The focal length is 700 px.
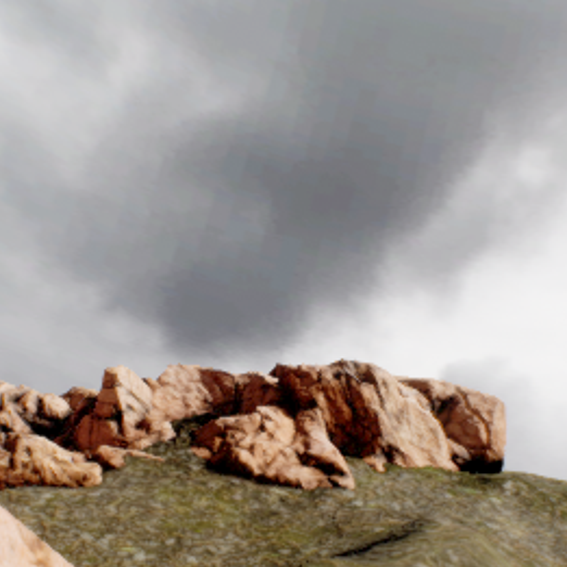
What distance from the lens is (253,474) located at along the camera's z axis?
56.4 m

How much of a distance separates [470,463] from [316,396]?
18.2 m

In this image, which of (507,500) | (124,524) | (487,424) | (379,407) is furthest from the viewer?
(487,424)

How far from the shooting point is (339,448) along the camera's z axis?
6500cm

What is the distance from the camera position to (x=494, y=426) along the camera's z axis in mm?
73141

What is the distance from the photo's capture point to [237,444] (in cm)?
5855

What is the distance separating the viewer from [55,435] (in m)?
71.0

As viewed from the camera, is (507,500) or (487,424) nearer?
(507,500)

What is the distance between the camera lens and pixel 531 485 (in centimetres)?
6435

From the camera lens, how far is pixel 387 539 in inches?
1452

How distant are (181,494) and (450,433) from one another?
33950 millimetres

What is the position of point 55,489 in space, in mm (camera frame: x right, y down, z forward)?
(-16068, 15006, 47104)

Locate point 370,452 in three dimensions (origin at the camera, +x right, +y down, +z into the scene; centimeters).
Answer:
(835, 1688, 6480)

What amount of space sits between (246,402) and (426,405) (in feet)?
64.5

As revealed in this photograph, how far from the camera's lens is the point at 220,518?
152ft

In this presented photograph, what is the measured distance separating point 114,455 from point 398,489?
23.9 metres

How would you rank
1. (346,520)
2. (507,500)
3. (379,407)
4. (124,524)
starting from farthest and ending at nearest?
1. (379,407)
2. (507,500)
3. (346,520)
4. (124,524)

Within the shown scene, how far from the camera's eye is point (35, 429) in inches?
2811

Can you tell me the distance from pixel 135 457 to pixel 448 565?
36923mm

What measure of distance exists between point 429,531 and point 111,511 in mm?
20658

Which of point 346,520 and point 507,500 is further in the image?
point 507,500

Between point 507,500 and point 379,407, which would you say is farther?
point 379,407

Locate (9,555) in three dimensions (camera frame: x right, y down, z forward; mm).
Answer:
(-6423, 6512, 15442)
